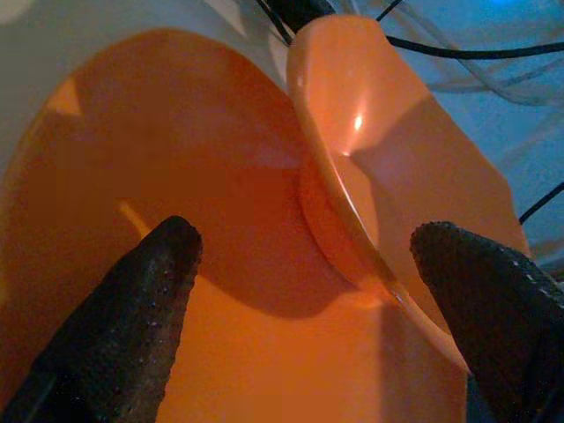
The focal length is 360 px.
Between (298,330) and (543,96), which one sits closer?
(298,330)

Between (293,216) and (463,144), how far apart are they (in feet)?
0.417

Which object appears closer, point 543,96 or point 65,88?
point 65,88

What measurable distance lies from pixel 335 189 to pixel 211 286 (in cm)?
5.0

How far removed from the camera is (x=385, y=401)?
0.156 metres

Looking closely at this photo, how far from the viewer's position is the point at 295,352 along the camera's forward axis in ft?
0.424

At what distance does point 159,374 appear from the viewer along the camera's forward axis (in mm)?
72

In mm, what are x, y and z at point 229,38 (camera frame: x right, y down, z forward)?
(-36, -118, 236)

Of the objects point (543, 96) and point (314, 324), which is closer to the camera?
point (314, 324)

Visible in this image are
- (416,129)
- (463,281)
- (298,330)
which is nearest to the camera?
(463,281)

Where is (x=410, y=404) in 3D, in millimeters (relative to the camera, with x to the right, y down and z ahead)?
(58, 87, 163)

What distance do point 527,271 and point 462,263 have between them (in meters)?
0.015

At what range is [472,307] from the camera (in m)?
0.078

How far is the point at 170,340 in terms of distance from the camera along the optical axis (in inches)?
3.01

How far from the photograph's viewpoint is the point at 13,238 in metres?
0.077

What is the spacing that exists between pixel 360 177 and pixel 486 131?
292 mm

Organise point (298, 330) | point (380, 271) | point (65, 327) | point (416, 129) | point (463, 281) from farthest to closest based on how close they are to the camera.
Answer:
point (416, 129) → point (298, 330) → point (380, 271) → point (463, 281) → point (65, 327)

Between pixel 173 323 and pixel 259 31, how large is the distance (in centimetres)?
25.8

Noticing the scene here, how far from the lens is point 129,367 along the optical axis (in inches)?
2.38

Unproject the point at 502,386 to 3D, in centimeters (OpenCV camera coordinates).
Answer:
(4.2, 3.3, 6.8)

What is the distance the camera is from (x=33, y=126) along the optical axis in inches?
3.50

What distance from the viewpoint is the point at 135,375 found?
6.2 centimetres

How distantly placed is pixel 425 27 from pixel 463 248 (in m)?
0.345
